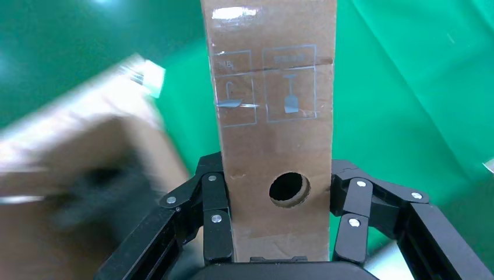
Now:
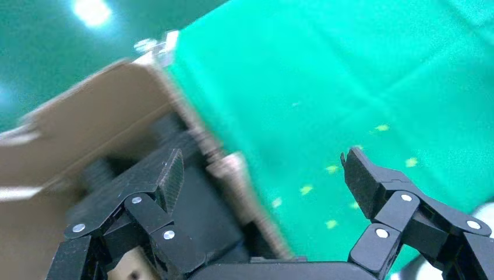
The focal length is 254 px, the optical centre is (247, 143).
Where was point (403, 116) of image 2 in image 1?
[338, 135]
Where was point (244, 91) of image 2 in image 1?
[204, 102]
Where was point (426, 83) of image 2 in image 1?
[363, 107]
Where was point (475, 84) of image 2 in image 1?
[405, 111]
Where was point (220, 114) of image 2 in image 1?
[182, 121]
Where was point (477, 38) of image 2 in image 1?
[414, 69]
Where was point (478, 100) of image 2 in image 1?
[404, 125]
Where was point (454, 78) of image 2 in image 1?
[388, 104]
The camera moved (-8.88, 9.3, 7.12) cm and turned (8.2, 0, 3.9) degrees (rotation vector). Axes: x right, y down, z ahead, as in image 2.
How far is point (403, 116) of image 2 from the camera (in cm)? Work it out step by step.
In image 1: (338, 135)
Lens distortion: small
Without the rotation = (338, 135) rotated by (-8.2, 0, -3.9) degrees = (339, 165)
Shift in x = 339 − 403 = -64 px
Pixels from centre = 339 − 247 = 92 px
Depth = (focal length × move right − pixels from centre × move ahead) / shift = (254 × (-8.88) − 92 × 7.12) / (-64) = (-2255.52 − 655.04) / (-64) = -2910.56 / (-64) = 45.5 cm
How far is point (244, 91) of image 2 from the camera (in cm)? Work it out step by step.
In image 1: (204, 102)
Lens distortion: small
Without the rotation = (204, 102) rotated by (-8.2, 0, -3.9) degrees = (203, 142)
Shift in y = 142 − 91 = 51 px
Pixels from centre = 142 − 143 = -1 px
Depth = (focal length × move down − pixels from centre × move ahead) / shift = (254 × 9.3 − (-1) × 7.12) / 51 = (2362.2 − (-7.12)) / 51 = 2369.32 / 51 = 46.5 cm
